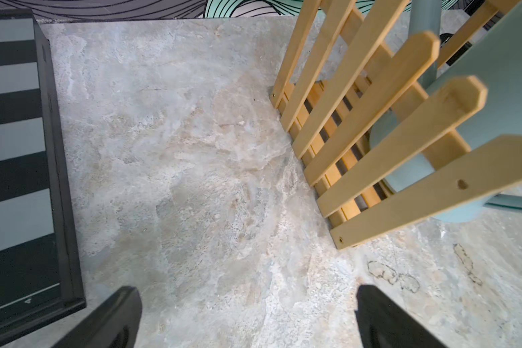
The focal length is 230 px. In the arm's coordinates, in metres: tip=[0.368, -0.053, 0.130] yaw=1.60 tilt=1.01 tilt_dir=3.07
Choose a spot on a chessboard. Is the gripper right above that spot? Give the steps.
Chessboard: pixel (2, 252)
Where the gripper would land: (226, 305)
Offset right in the image ≈ -0.160 m
Offset up in the image ≈ 0.029 m
Image right, in the arm's axes = (cos(yaw), sin(yaw)) = (cos(1.60), sin(1.60)) = (-0.029, 1.000)
Image up, in the arm's axes = (-sin(yaw), cos(yaw)) = (-1.000, -0.029)
Move = offset right × image right + offset up × image up = -0.160 × (-0.029, 1.000) + 0.029 × (-1.000, -0.029) = (-0.024, -0.161) m
Target = tip + move = (0.368, -0.053) + (-0.024, -0.161) = (0.344, -0.214) m
Length of the move = √((-0.024)² + (-0.161)²) = 0.163 m
Lined up (within 0.02 m)? 0.163 ≥ 0.02, so no
